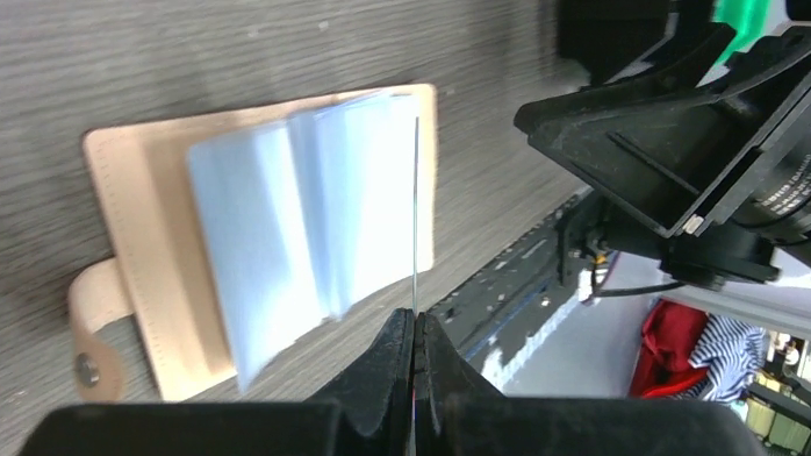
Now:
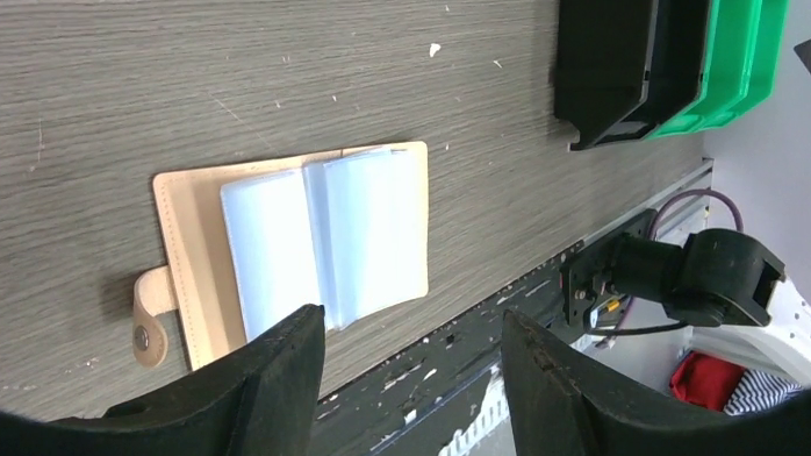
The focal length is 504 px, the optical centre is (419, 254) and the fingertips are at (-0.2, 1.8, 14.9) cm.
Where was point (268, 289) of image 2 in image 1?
[253, 282]
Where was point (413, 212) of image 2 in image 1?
[415, 171]
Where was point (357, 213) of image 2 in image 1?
[355, 176]
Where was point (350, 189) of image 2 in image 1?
[346, 146]
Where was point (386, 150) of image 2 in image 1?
[387, 95]
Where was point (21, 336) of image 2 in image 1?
out of view
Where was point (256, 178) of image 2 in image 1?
[230, 135]
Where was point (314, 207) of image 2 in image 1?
[303, 171]
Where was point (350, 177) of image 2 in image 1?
[346, 131]
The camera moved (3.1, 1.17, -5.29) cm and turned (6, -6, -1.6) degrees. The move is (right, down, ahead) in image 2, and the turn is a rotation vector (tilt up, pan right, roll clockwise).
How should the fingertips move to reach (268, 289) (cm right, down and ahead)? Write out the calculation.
In image 1: (253, 282)
Lens distortion: small
Without the rotation = (253, 282) rotated by (-6, 6, 1.6) degrees = (307, 330)
Disparity in y = 330 − 289 = 41 px
Pixels from centre = 330 − 254 = 76 px
Depth = (focal length × move down − pixels from centre × move ahead) / disparity = (504 × 1.17 − 76 × (-5.29)) / 41 = (589.68 − (-402.04)) / 41 = 991.72 / 41 = 24.2 cm
Right of the camera = (x − centre x) × depth / focal length = (268 − 419) × 24.2 / 504 = -7.3 cm
Down from the camera = (y − centre y) × depth / focal length = (289 − 254) × 24.2 / 504 = 1.7 cm
Offset = (right, down, depth) − fingertips = (-7.3, 1.7, 24.2) − (-0.2, 1.8, 14.9) = (-7.1, -0.1, 9.3) cm
Between the fingers? no
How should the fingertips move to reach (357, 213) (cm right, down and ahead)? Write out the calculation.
In image 1: (355, 176)
Lens distortion: small
Without the rotation = (355, 176) rotated by (-6, 6, 1.6) degrees = (410, 229)
Disparity in x = 410 − 357 = 53 px
Pixels from centre = 410 − 419 = -9 px
Depth = (focal length × move right − pixels from centre × move ahead) / disparity = (504 × 3.1 − (-9) × (-5.29)) / 53 = (1562.4 − 47.61) / 53 = 1514.79 / 53 = 28.6 cm
Right of the camera = (x − centre x) × depth / focal length = (357 − 419) × 28.6 / 504 = -3.5 cm
Down from the camera = (y − centre y) × depth / focal length = (213 − 254) × 28.6 / 504 = -2.3 cm
Offset = (right, down, depth) − fingertips = (-3.5, -2.3, 28.6) − (-0.2, 1.8, 14.9) = (-3.3, -4.1, 13.7) cm
Between the fingers? no
